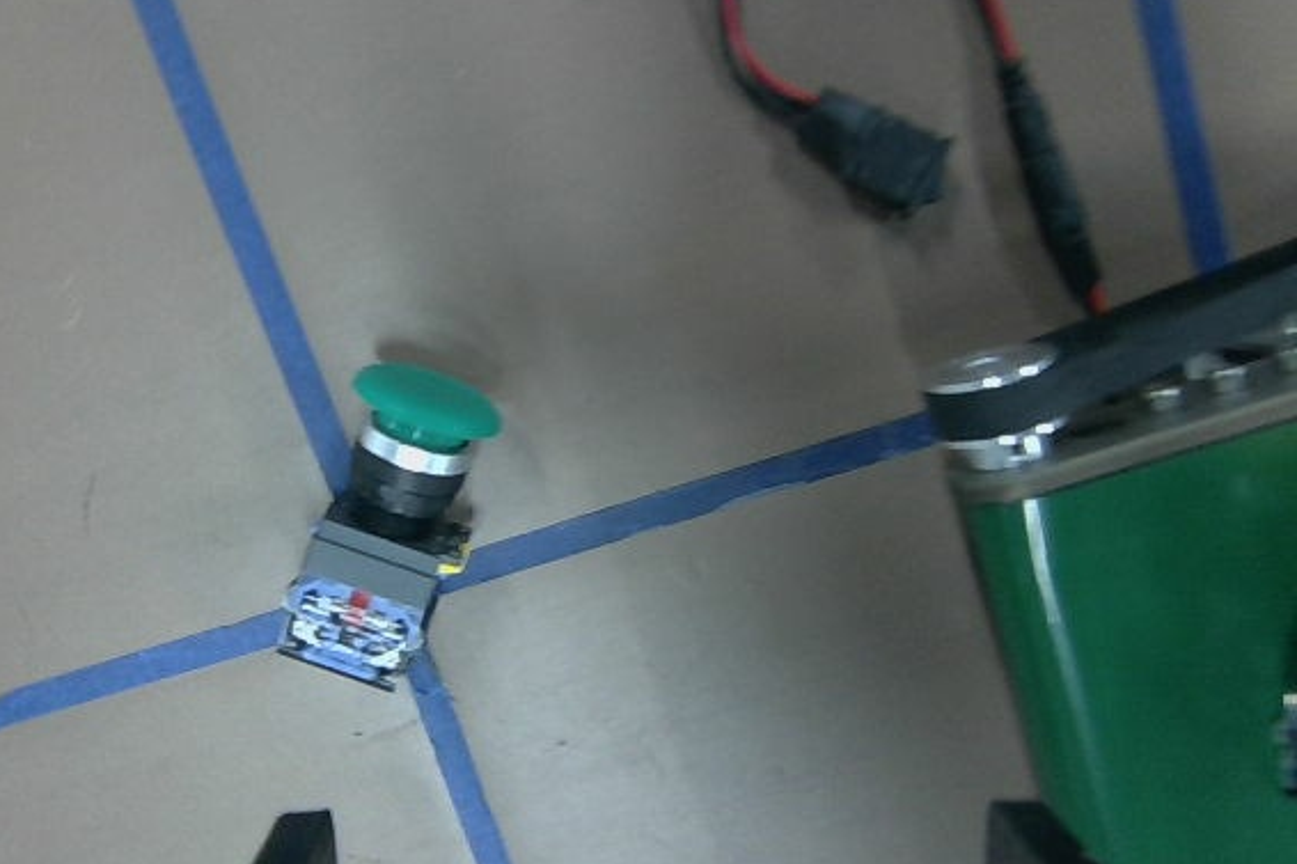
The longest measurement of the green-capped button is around 3.8cm.
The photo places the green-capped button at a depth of 25.8cm.
